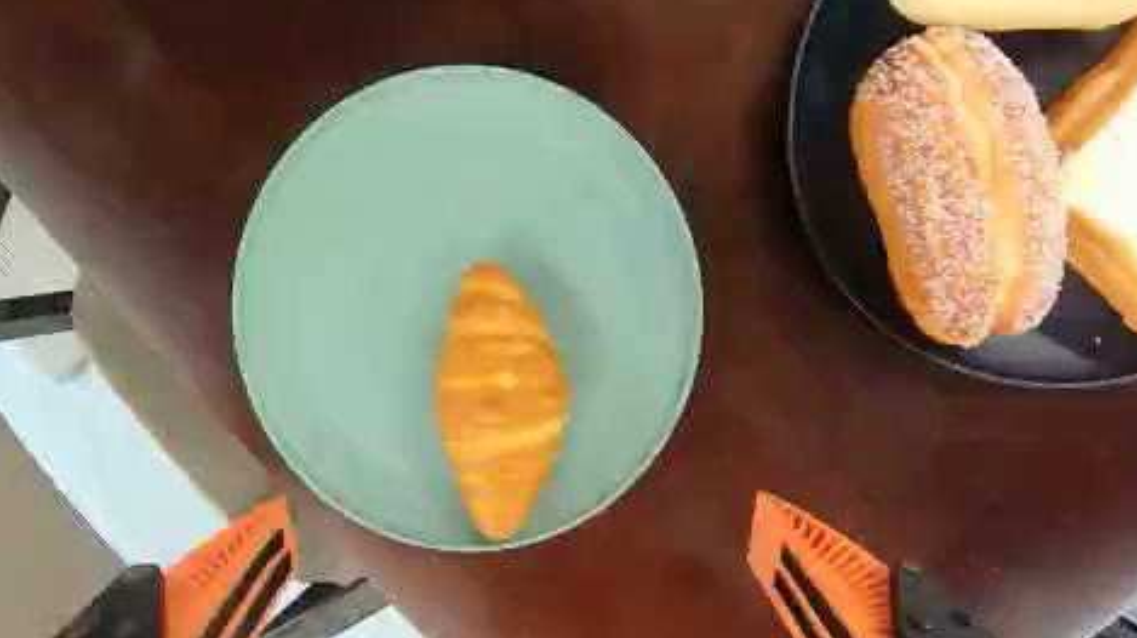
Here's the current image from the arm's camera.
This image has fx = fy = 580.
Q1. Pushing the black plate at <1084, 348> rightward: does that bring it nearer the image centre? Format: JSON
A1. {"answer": "no"}

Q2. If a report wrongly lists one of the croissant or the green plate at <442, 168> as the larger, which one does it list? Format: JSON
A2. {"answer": "the croissant"}

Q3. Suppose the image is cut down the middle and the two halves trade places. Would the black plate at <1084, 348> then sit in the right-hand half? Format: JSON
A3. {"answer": "no"}

